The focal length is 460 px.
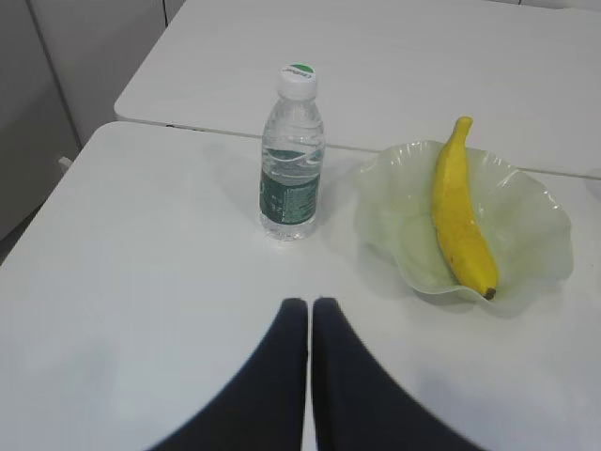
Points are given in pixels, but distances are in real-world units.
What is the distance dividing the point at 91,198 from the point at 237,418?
479mm

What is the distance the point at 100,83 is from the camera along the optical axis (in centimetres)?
127.0

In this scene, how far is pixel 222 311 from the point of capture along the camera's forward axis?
0.410 m

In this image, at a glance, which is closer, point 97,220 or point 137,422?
point 137,422

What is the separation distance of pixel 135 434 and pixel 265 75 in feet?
1.733

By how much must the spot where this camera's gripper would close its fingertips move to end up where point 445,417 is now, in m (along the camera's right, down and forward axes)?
(0.109, 0.129, 0.240)

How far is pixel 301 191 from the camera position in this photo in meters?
0.421

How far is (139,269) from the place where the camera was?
43.5cm

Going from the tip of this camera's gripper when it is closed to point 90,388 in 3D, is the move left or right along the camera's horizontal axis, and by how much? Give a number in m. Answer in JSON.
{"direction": "left", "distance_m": 0.163}

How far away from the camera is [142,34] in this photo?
1147 mm

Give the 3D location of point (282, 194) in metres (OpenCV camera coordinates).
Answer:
(-0.017, -0.014, 0.421)

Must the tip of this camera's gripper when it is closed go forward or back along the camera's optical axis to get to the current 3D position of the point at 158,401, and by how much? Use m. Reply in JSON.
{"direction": "forward", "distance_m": 0.231}

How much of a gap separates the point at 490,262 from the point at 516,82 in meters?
0.463

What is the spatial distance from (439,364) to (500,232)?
0.580 ft

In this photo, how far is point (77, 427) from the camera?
0.335 meters

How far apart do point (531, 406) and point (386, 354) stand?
0.390ft

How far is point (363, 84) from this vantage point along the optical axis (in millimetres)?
716

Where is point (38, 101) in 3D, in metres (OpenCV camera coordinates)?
(-0.696, -0.286, 1.233)

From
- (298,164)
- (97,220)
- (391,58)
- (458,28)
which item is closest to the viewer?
(298,164)

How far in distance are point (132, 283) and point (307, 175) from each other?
0.188 metres

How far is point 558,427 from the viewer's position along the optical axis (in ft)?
1.187

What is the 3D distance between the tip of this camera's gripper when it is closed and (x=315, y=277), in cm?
32.5

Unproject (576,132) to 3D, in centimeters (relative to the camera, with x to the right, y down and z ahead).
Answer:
(39.3, -11.1, 66.6)

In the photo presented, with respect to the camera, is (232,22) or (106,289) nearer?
(106,289)

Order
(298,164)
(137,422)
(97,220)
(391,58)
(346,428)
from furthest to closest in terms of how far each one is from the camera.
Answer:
1. (391,58)
2. (97,220)
3. (298,164)
4. (137,422)
5. (346,428)

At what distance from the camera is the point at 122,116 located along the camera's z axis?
603mm
